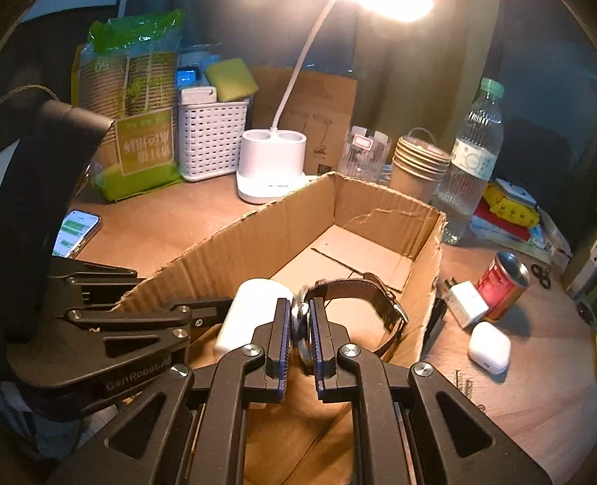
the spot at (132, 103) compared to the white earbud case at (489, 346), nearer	the white earbud case at (489, 346)
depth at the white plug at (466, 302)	18 cm
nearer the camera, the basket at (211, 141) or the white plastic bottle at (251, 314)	the white plastic bottle
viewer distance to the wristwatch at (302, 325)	11 cm
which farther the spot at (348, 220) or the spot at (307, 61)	the spot at (307, 61)
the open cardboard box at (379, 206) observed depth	24 cm
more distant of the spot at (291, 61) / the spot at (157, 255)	the spot at (291, 61)
